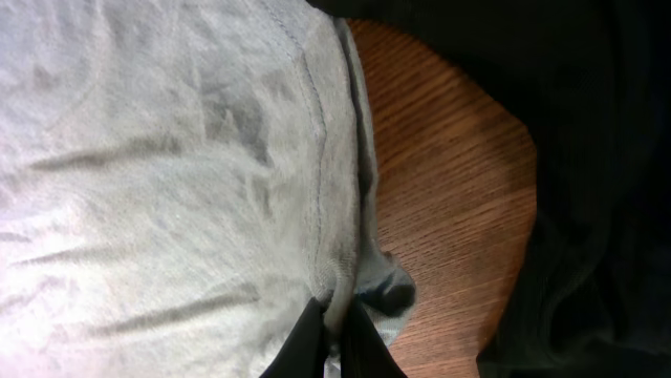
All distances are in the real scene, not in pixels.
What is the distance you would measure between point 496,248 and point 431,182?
40mm

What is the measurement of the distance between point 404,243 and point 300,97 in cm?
7.8

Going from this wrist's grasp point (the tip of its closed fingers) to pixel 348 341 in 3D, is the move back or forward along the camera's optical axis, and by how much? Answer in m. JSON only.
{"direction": "back", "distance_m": 0.028}

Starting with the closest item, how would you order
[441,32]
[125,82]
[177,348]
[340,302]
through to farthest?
[340,302] → [441,32] → [125,82] → [177,348]

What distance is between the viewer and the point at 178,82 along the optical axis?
151 mm

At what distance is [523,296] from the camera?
0.432 feet

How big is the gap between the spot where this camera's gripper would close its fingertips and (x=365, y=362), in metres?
0.038

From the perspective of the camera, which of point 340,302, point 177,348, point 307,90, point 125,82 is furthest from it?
point 177,348

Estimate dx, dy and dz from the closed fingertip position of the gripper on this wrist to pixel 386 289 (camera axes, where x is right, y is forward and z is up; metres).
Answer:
(0.026, 0.068, -0.014)

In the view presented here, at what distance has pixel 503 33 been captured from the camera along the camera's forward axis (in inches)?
4.05

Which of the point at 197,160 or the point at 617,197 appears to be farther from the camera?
the point at 197,160

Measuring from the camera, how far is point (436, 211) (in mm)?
142

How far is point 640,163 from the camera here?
10.8 centimetres

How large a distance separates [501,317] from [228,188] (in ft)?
0.452

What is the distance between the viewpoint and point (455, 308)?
15.8cm

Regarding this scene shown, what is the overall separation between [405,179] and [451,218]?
0.085ft

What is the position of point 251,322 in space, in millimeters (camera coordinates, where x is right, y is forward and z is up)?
(-48, 198, -79)

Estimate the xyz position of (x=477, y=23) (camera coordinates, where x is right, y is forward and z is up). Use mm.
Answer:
(45, 105, 51)

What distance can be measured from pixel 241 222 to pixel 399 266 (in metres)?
0.081

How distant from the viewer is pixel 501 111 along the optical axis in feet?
0.399

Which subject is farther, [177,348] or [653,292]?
[177,348]

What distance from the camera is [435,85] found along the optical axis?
124 mm

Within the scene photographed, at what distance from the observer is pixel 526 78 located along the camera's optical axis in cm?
10.6

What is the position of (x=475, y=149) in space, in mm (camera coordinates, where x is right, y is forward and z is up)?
(54, 129, 14)

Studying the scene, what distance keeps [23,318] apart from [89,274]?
0.349 ft

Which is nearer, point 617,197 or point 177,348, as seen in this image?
point 617,197

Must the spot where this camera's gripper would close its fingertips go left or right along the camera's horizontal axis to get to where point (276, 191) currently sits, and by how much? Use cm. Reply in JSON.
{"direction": "left", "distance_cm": 2.6}
